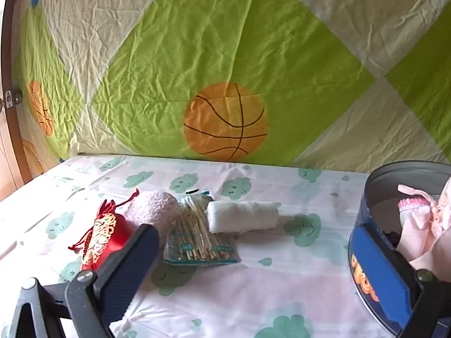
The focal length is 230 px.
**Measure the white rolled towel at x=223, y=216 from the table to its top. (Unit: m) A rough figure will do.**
Around 0.04 meters

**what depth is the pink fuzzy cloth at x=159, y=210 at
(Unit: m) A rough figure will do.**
Around 0.23 meters

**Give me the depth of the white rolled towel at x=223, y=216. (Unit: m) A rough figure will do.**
Around 0.24 meters

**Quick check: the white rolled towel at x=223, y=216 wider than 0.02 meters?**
Yes

